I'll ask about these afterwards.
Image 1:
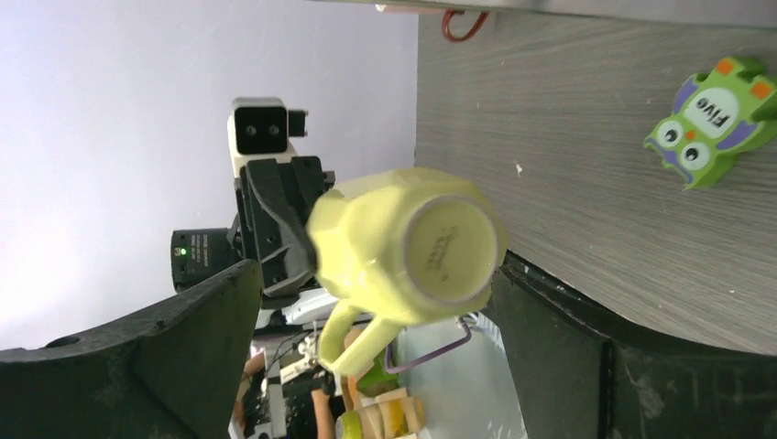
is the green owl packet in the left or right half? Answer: right
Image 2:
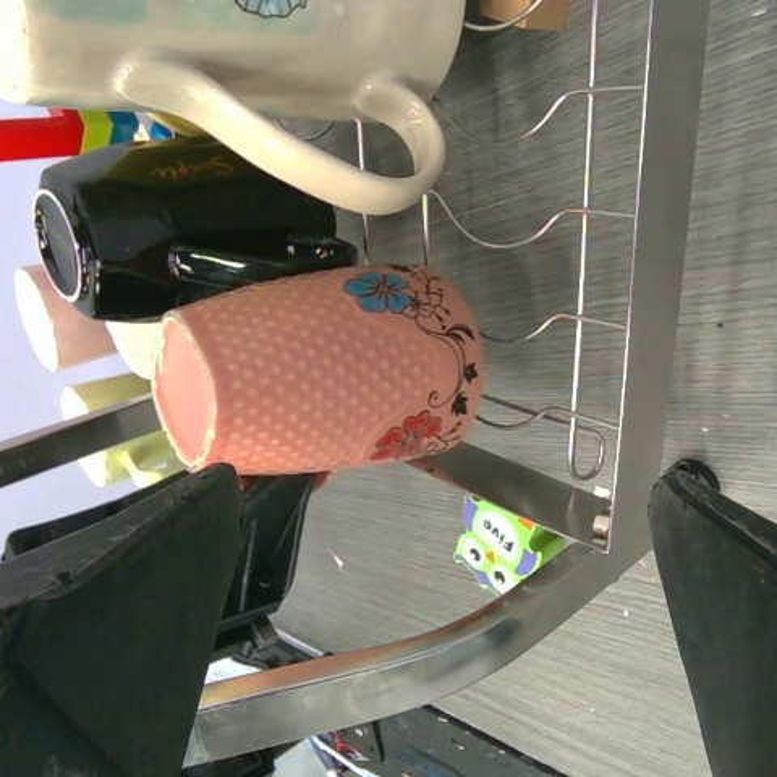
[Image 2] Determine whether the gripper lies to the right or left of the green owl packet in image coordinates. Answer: left
